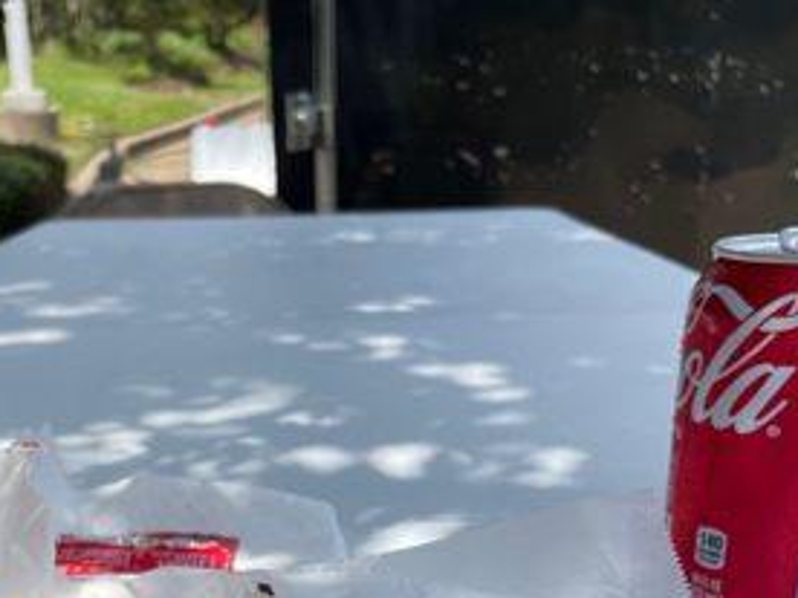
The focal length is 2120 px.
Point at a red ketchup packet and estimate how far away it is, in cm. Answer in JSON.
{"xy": [143, 553], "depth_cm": 63.8}
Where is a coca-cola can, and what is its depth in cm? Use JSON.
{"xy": [790, 426], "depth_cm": 57.8}
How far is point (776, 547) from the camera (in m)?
0.594
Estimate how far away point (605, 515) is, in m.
0.583
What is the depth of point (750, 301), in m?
0.578
